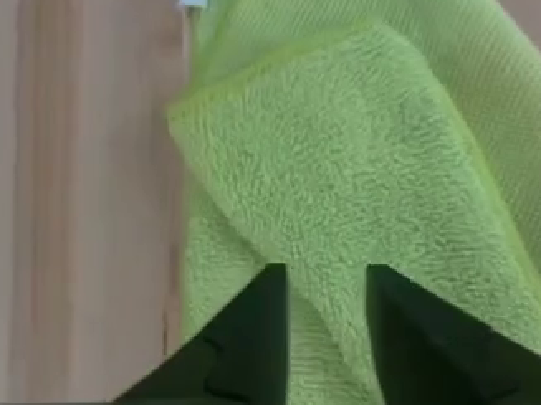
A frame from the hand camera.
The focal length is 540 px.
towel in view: Yep.
